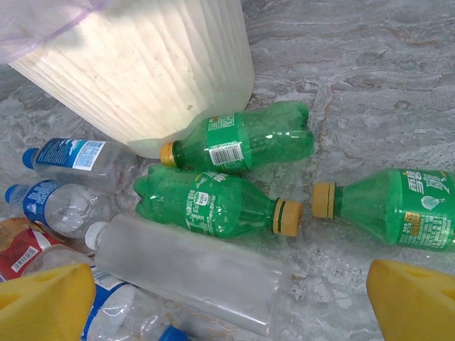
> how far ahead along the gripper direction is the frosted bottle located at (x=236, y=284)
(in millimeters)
Approx. 82 millimeters.
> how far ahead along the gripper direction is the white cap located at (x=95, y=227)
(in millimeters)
Approx. 162 millimeters.
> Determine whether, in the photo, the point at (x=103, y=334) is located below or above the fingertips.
Below.
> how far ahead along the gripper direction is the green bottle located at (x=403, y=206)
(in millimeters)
Approx. 93 millimeters.
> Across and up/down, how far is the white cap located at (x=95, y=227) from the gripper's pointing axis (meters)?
Left 0.137 meters / down 0.101 meters.
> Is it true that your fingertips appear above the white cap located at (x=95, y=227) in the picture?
No.
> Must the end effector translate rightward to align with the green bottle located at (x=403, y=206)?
Yes.
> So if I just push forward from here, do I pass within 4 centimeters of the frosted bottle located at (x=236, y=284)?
No.
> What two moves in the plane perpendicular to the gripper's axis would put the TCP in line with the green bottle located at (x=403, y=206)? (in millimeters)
Right 121 millimeters / down 32 millimeters.
